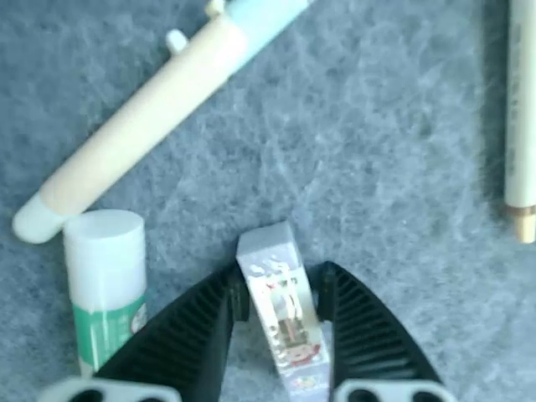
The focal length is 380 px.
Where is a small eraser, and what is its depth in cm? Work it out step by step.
Pixel: (280, 311)
Edges: (261, 325), (314, 307)
Size in pixels = √((314 - 261)² + (325 - 307)²) = 56 px
Actual size ≈ 1.6 cm
Distance from the camera = focal length × actual size / size in pixels = 380 × 1.6 / 56 = 10.9 cm
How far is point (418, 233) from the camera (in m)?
0.115
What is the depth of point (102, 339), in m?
0.105
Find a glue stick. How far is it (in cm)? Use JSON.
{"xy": [105, 277], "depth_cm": 9.9}
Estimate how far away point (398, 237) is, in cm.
11.6
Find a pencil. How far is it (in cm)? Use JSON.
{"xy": [521, 117], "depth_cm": 9.6}
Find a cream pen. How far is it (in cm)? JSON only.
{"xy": [143, 117], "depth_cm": 9.2}
